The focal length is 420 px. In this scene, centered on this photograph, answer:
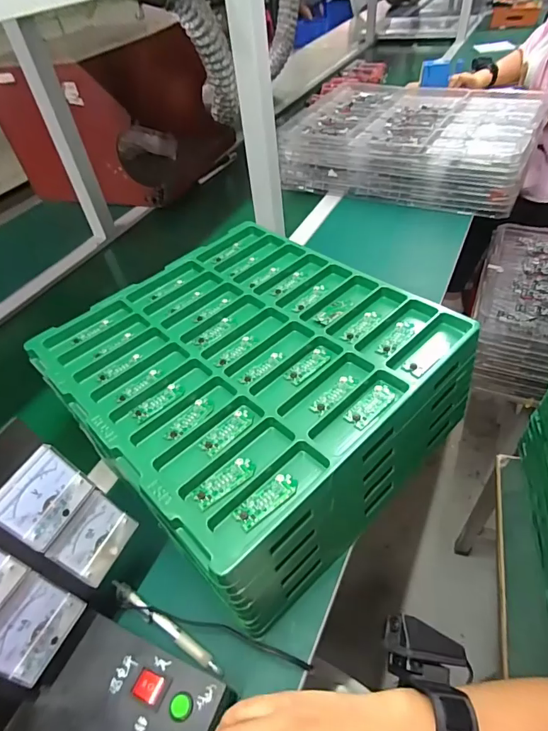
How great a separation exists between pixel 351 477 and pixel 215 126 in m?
1.330

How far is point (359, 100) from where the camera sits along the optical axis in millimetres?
1150

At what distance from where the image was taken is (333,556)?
422mm

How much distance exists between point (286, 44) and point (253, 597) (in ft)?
6.660

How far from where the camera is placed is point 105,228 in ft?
3.227

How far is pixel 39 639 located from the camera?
0.322 meters

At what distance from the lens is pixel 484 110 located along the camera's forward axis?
1.019 m

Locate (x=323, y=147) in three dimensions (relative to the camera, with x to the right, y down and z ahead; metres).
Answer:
(0.116, -0.502, 0.999)

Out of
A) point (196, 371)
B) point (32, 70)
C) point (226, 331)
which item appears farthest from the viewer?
point (32, 70)

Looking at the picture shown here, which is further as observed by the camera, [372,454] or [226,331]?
[226,331]

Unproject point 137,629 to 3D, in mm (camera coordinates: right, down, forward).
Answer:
(-133, 258, 399)

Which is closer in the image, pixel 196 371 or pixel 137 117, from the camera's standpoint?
pixel 196 371

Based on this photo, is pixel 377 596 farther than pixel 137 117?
No

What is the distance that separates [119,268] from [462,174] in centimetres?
81.2

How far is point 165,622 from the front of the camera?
399 mm

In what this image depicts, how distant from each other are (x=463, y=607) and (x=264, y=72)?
3.836 ft

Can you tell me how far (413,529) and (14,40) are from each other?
1.363 metres

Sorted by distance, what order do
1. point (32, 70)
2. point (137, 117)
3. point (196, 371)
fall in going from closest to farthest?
point (196, 371) → point (32, 70) → point (137, 117)

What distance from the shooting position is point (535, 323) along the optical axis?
810mm

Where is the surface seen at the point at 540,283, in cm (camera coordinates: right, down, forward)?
(57.4, -17.5, 89.9)

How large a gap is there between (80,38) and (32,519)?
3.496ft

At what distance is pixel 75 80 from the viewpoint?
93.0cm

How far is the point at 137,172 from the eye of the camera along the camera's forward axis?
4.398ft
